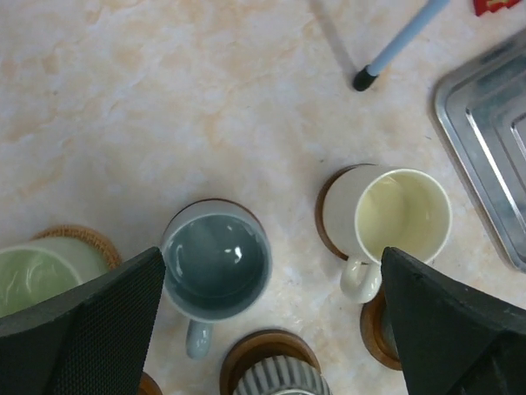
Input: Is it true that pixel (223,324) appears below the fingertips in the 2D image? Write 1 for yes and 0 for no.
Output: 1.
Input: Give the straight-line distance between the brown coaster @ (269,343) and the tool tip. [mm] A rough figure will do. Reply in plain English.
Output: It's 275 millimetres.
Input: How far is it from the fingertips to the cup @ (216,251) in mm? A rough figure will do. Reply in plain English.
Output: About 226 millimetres.
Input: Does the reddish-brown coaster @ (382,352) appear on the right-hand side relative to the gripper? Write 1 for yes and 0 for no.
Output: 1
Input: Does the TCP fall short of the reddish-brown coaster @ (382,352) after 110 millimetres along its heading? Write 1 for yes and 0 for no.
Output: 0
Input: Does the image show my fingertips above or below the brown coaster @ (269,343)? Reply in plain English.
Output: The fingertips appear above the brown coaster @ (269,343) in the image.
